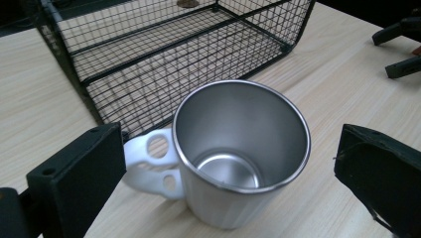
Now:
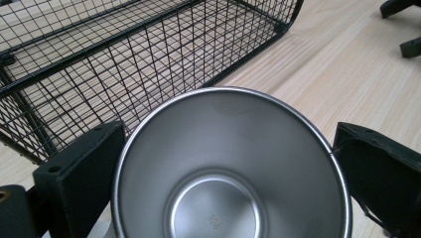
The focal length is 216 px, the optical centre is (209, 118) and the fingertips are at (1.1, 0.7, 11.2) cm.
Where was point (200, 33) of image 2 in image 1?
[220, 48]
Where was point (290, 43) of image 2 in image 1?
[293, 61]
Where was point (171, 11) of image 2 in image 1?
[205, 30]
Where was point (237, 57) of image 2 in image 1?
[248, 68]
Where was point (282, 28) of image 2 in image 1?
[287, 48]
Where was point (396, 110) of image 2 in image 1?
[377, 119]
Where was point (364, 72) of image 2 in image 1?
[354, 88]
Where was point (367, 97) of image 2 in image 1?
[354, 107]
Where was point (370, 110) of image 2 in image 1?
[356, 117]
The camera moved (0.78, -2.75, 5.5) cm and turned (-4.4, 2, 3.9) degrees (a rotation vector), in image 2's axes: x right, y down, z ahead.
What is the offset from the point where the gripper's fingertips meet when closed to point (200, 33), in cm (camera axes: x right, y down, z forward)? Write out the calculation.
Match in image 1: (220, 48)
Lens distortion: small
With the camera's turn undone = (220, 48) rotated by (4.4, -2, -3.9) degrees = (207, 29)
Disparity in x = 207 - 200 = 7 px, too small to triangulate
Depth ~ 29.5 cm
Right of the camera ~ -1.3 cm
Down from the camera ~ -11.8 cm
From the fingertips = (right, down, depth) - fingertips = (-1.3, -11.8, 29.5) - (1.1, 0.7, 11.2) = (-2.4, -12.5, 18.3) cm
Would closing now pinch that exact spot? no
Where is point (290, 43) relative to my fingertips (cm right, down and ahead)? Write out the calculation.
Match in image 1: (293, 61)
Lens distortion: small
With the camera's turn undone = (293, 61) rotated by (4.4, -2, -3.9) degrees = (282, 38)
Disparity in x = 282 - 290 = -8 px, too small to triangulate
Depth ~ 29.3 cm
Right of the camera ~ 11.1 cm
Down from the camera ~ -10.4 cm
From the fingertips = (right, down, depth) - fingertips = (11.1, -10.4, 29.3) - (1.1, 0.7, 11.2) = (10.0, -11.1, 18.1) cm
Would closing now pinch that exact spot? no
